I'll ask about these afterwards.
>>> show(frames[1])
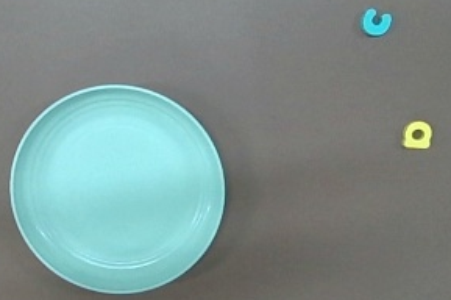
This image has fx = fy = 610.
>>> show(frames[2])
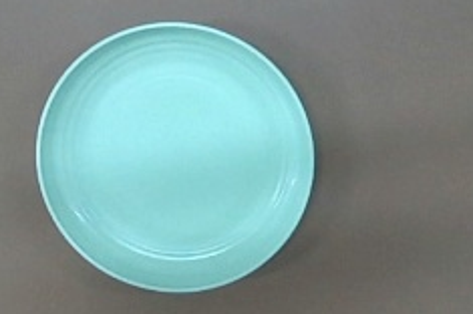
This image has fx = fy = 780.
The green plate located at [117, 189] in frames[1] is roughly 19.9 centimeters across.
